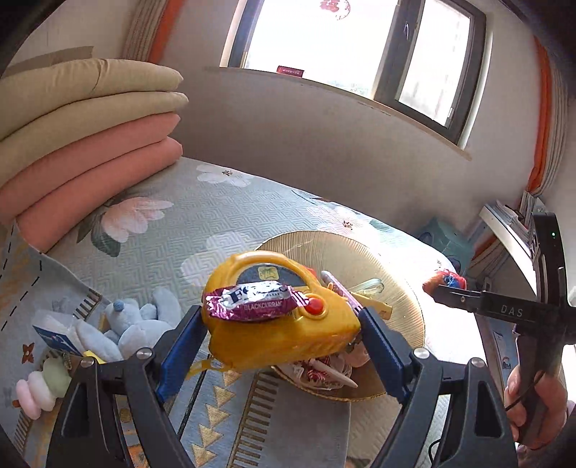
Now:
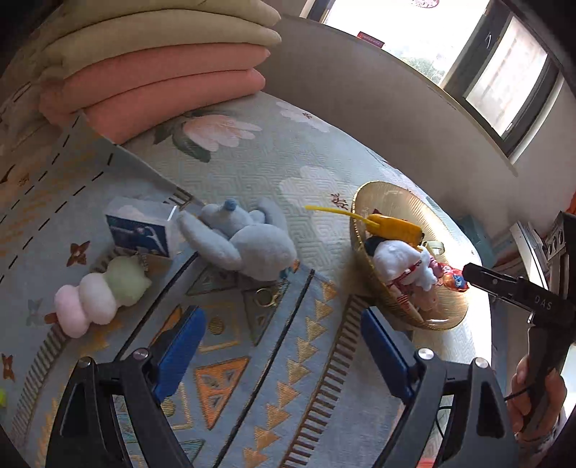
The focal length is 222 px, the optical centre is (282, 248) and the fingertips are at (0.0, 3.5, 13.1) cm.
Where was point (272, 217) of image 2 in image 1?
[162, 309]
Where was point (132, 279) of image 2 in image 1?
[58, 378]
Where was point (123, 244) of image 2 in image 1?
[53, 347]
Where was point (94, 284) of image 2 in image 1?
[37, 380]
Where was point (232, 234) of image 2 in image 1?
[120, 335]
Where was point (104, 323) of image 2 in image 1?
[49, 410]
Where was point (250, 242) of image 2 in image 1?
[127, 343]
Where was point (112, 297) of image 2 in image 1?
[49, 391]
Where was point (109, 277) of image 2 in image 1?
[44, 375]
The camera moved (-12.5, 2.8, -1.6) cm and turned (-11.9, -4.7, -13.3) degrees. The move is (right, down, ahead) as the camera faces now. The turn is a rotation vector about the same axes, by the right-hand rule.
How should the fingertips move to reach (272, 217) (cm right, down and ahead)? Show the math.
Match in image 1: (162, 309)
Lens distortion: too large to triangulate
Depth ≈ 27.0 cm
Right of the camera = (x - centre x) × depth / focal length = (272 - 282) × 27.0 / 222 = -1.2 cm
Down from the camera = (y - centre y) × depth / focal length = (217 - 248) × 27.0 / 222 = -3.8 cm
From the fingertips = (right, down, depth) - fingertips = (-1.2, -3.8, 27.0) - (0.0, 3.5, 13.1) = (-1.2, -7.3, 13.9) cm
Between the fingers? no
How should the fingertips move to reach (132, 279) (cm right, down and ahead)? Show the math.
Match in image 1: (58, 378)
Lens distortion: too large to triangulate
Depth ≈ 17.2 cm
Right of the camera ≈ -14.1 cm
Down from the camera ≈ 3.0 cm
From the fingertips = (right, down, depth) - fingertips = (-14.1, 3.0, 17.2) - (0.0, 3.5, 13.1) = (-14.1, -0.5, 4.1) cm
Between the fingers? no
